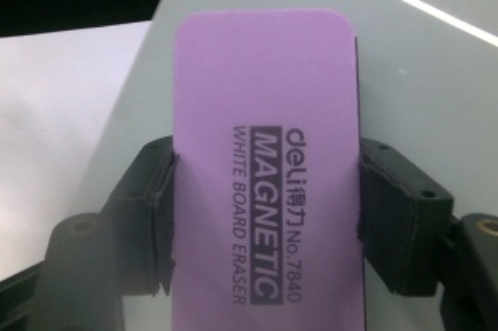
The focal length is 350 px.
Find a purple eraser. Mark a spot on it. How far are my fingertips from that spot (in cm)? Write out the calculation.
Where the fingertips would meet: pixel (259, 168), depth: about 11.2 cm
Purple eraser: pixel (269, 257), depth: about 7.9 cm
Forward = object depth - fingertip depth = 7.9 - 11.2 = -3.3 cm
Right of the fingertips: about 0.0 cm
Down from the fingertips: about 1.8 cm
Straight-line distance = sqrt(forward^2 + right^2 + down^2) = sqrt((-3.3)^2 + 0.0^2 + 1.8^2) = 3.8 cm
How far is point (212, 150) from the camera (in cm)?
8.4
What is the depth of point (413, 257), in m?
0.067
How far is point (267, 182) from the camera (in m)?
0.082
